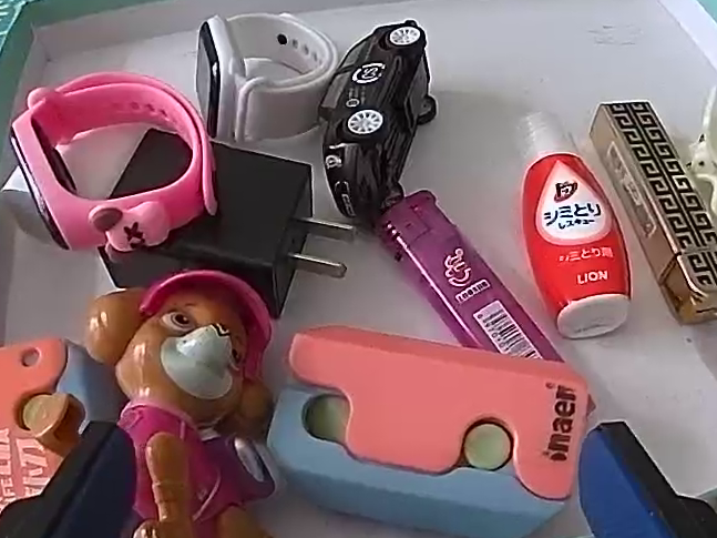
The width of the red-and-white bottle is 2.7 cm.
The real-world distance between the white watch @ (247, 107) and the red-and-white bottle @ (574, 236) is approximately 10.4 cm.
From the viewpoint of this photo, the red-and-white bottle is 18.0 cm away.
